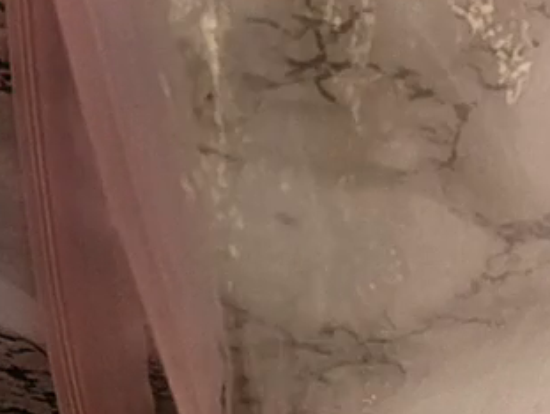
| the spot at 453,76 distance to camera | 10.6 cm |
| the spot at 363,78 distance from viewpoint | 9.9 cm |
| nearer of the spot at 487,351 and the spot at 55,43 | the spot at 55,43 |
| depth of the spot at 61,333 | 8.6 cm |
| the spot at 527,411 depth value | 13.4 cm |
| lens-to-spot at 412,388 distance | 11.6 cm |
